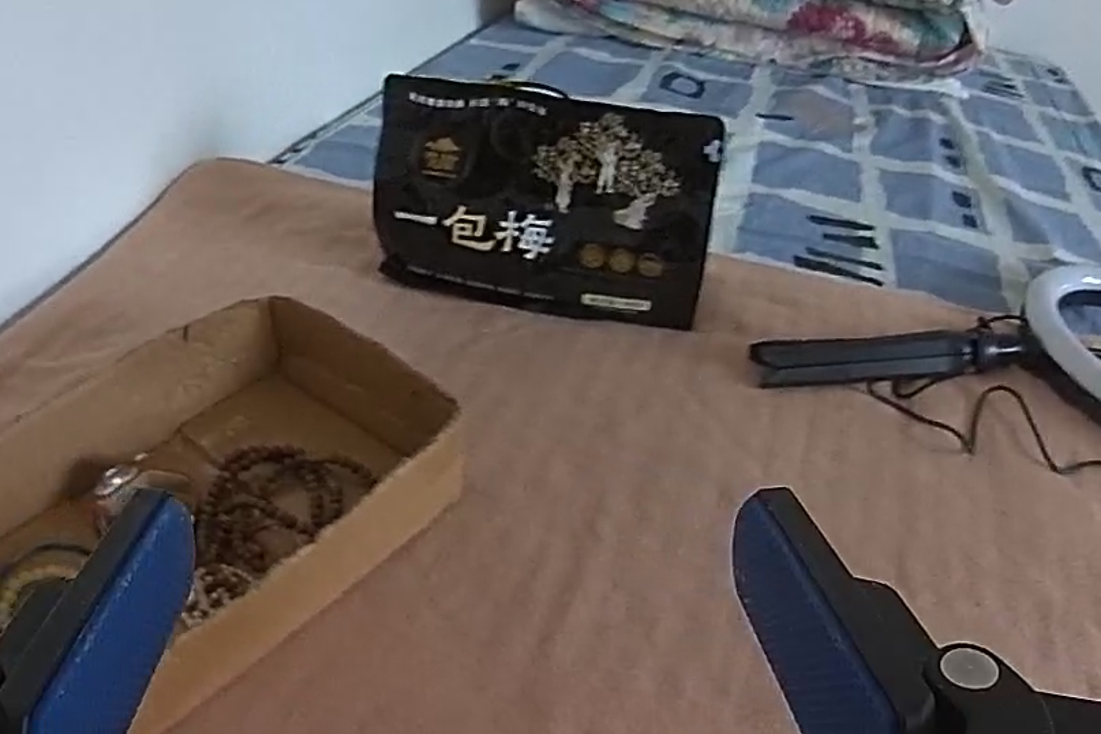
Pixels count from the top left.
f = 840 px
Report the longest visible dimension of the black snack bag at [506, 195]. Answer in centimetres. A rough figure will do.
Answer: Probably 23 centimetres.
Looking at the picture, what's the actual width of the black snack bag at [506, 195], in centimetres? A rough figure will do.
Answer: 15 centimetres wide.
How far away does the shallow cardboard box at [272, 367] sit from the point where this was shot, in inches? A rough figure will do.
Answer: About 20 inches from the camera.
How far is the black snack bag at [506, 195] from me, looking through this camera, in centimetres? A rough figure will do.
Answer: Estimated at 57 centimetres.
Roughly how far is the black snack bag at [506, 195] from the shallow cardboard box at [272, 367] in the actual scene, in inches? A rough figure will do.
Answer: It's about 8 inches.
